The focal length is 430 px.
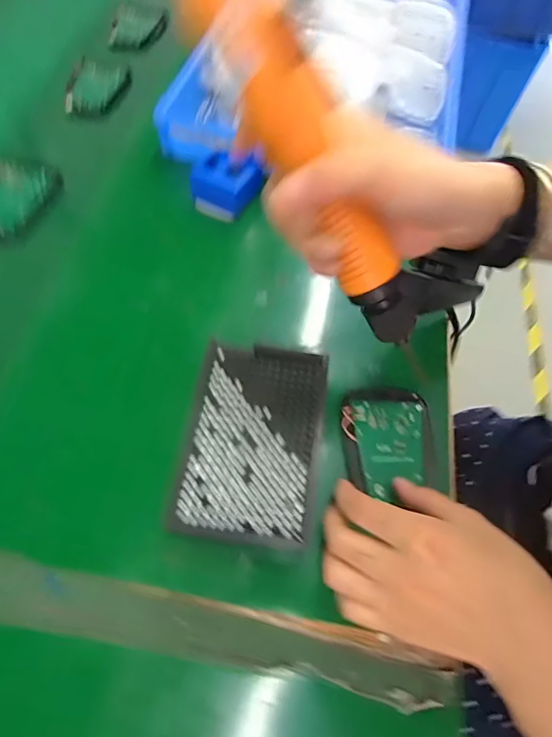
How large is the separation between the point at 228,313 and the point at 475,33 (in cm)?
174.6

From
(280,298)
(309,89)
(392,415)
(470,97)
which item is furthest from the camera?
(470,97)

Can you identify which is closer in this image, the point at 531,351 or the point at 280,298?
the point at 280,298

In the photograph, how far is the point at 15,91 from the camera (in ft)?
2.785

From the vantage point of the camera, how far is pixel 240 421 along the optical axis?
0.993 ft

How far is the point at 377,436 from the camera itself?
0.311 m

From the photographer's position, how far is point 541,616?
0.670 feet

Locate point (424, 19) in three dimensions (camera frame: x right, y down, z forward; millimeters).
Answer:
(176, -414, 515)

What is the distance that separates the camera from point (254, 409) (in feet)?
1.001

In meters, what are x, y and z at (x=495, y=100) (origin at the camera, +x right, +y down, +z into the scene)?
(0.880, -1.071, 1.735)

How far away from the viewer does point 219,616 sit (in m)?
0.260

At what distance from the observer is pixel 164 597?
0.262 m

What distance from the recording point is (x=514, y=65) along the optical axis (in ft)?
5.220

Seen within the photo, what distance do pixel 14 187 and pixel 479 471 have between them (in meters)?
0.527

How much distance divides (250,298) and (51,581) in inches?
9.70

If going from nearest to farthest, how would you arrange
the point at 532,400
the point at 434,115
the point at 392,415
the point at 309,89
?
the point at 309,89
the point at 392,415
the point at 434,115
the point at 532,400

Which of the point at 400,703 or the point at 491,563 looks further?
the point at 400,703

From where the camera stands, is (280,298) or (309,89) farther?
(280,298)

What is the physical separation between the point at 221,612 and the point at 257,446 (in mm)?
102

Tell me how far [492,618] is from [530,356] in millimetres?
1250

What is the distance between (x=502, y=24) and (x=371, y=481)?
6.067ft

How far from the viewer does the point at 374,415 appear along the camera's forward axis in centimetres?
31.9

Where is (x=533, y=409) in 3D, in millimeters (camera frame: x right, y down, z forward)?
(741, 117, 1249)
